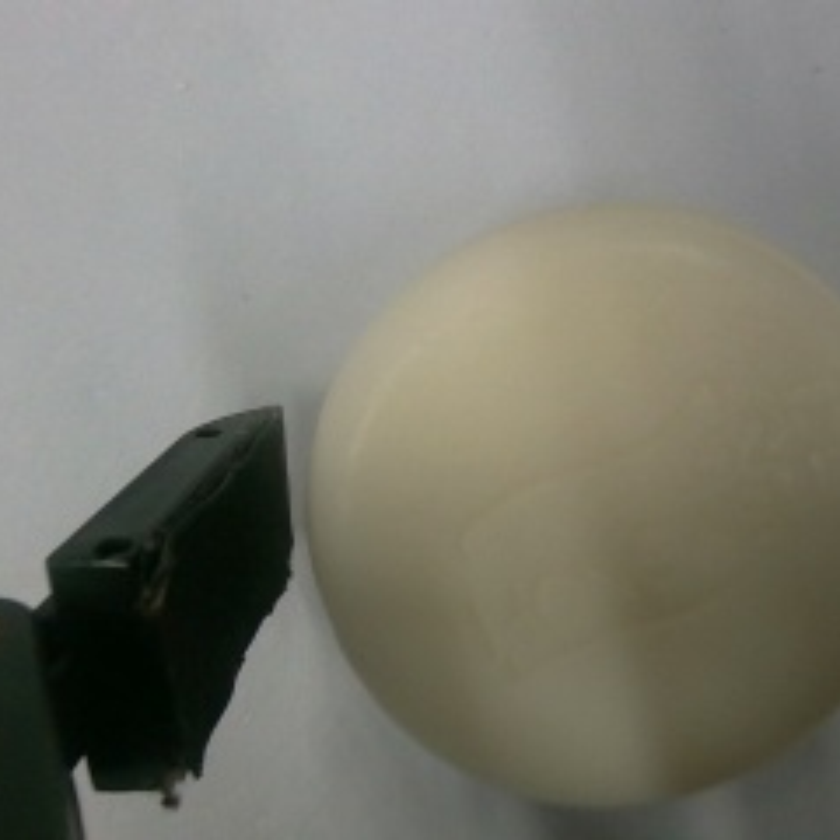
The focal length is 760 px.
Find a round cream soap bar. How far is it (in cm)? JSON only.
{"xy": [614, 495], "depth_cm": 7.5}
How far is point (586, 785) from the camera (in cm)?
8.1
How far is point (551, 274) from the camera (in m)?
0.07
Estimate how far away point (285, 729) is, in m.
0.12
